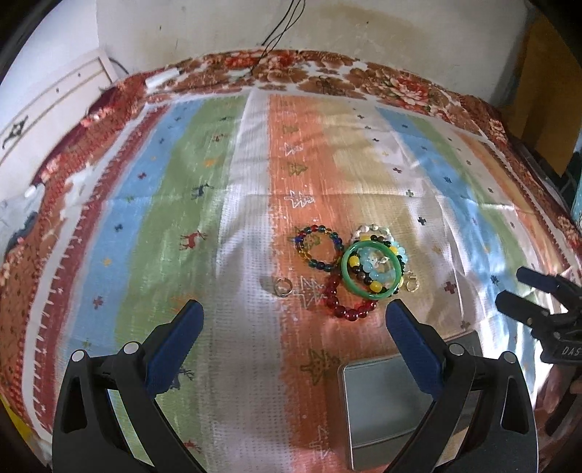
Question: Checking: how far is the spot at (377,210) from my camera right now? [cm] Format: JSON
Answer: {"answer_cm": 31.4}

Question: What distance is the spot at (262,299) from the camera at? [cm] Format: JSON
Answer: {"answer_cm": 22.5}

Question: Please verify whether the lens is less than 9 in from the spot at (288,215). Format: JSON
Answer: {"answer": false}

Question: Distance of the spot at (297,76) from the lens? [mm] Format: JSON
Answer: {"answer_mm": 621}

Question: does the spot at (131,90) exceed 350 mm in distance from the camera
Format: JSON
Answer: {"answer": true}

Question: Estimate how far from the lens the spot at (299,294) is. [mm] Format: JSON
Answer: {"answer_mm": 234}

